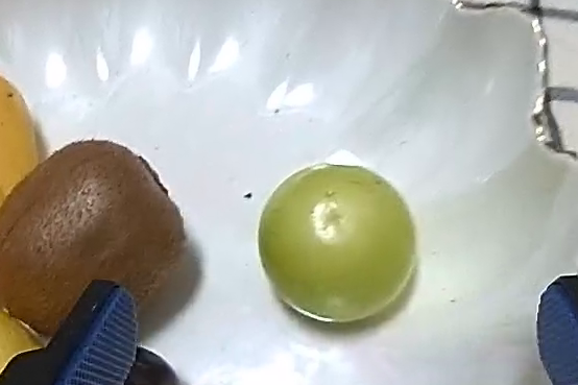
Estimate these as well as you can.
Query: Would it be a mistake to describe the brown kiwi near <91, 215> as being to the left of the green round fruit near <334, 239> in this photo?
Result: no
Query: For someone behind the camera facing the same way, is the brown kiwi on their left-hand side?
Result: yes
